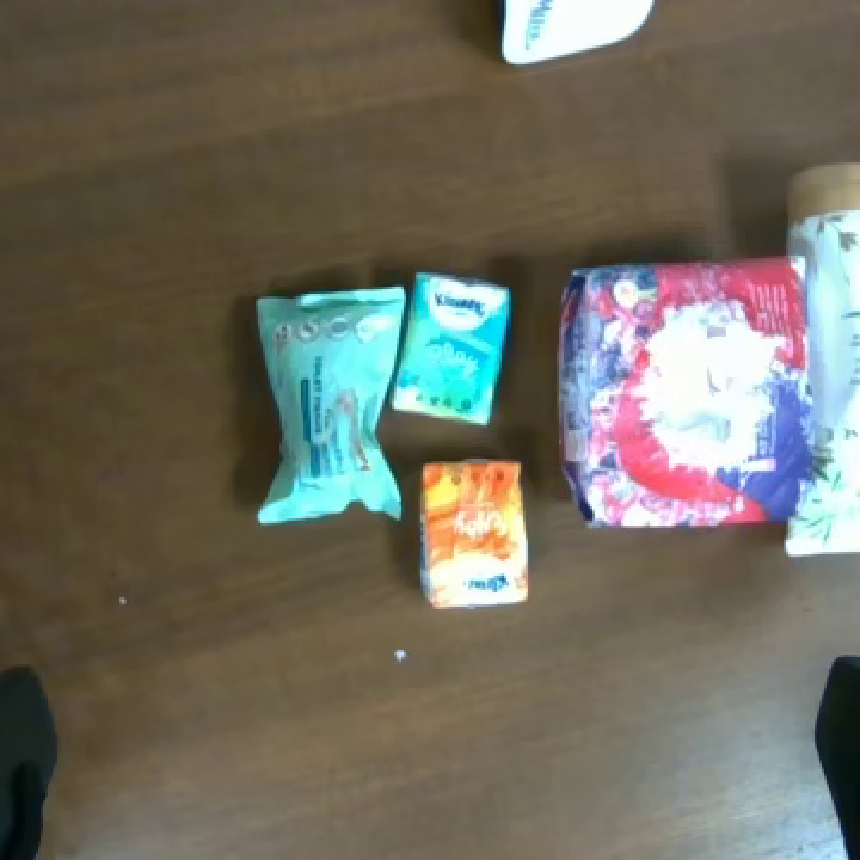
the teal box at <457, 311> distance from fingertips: 334 millimeters.
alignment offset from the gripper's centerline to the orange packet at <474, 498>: Right: 16 millimeters, down: 138 millimeters.
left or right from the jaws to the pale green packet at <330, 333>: Left.
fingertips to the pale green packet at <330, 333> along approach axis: 307 millimeters.
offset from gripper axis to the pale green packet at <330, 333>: Left: 57 millimeters, down: 57 millimeters.
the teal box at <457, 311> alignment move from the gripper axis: Right: 8 millimeters, down: 53 millimeters.
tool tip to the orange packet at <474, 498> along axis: 280 millimeters.
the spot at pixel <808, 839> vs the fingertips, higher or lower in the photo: Lower.
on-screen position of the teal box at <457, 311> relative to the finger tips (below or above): Above.
